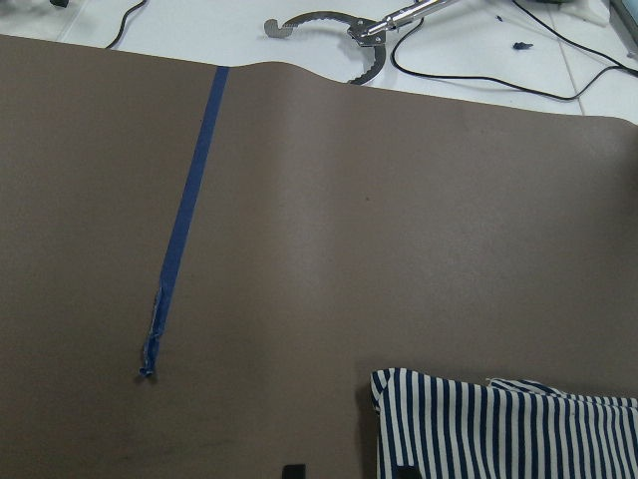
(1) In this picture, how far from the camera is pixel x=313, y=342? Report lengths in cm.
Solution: 27.1 centimetres.
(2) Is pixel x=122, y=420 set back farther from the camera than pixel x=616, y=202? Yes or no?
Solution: No.
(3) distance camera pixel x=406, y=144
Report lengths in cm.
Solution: 36.1 centimetres.
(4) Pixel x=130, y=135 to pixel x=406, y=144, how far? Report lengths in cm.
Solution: 20.5 centimetres.
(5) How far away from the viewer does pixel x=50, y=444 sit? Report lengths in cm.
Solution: 22.8 centimetres.
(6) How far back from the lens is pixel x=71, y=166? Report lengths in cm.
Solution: 31.3 centimetres.
